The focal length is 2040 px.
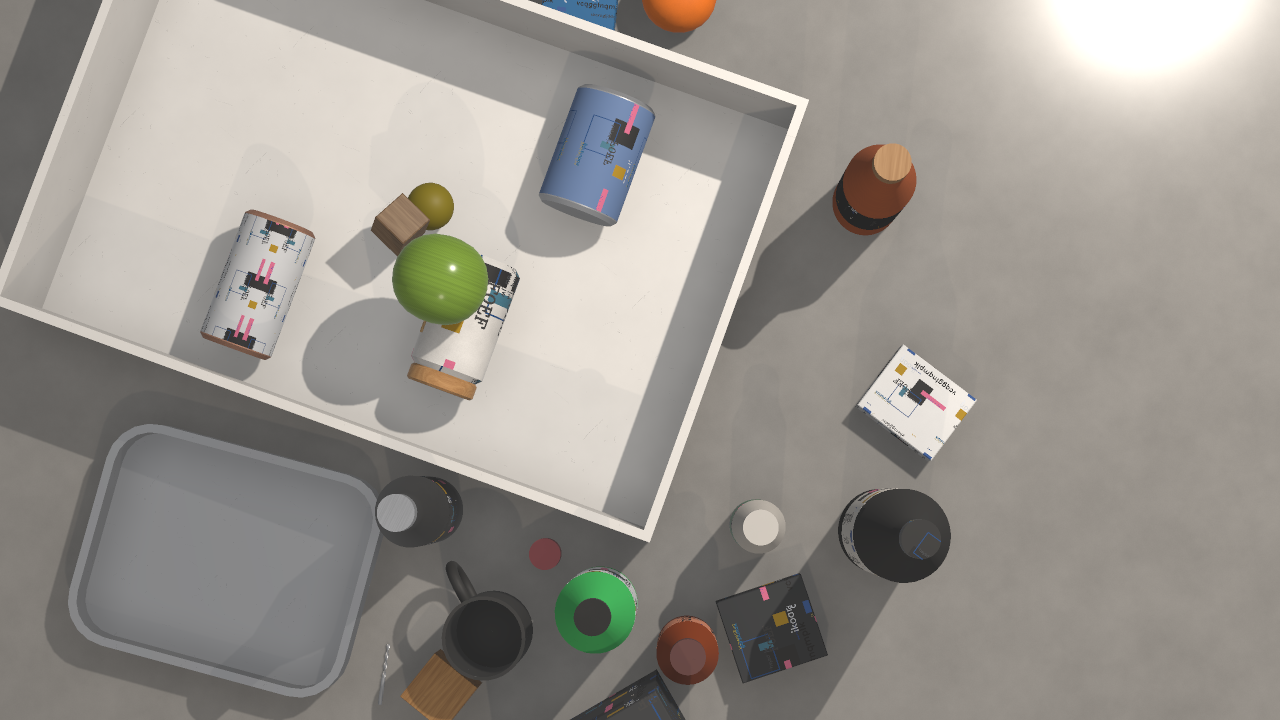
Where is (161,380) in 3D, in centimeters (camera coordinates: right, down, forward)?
(-43.5, 1.9, 185.6)

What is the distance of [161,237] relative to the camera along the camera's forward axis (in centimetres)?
186.1

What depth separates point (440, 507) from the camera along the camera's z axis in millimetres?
1697

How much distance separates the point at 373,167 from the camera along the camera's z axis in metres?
1.862

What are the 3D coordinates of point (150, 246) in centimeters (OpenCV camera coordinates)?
(-44.6, -10.3, 186.1)

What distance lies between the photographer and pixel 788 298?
1852mm

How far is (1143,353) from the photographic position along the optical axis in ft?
6.050

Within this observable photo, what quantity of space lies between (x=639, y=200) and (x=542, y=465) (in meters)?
0.256

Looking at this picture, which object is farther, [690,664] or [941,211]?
[941,211]

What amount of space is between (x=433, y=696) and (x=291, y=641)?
0.148 metres

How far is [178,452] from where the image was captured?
184.8cm

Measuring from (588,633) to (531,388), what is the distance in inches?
11.32

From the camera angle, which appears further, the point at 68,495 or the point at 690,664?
the point at 68,495

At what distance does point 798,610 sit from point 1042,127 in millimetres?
491

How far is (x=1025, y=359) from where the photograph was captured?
184.5cm

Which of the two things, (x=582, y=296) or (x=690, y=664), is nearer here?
(x=690, y=664)

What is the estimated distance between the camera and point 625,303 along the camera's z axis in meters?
1.851
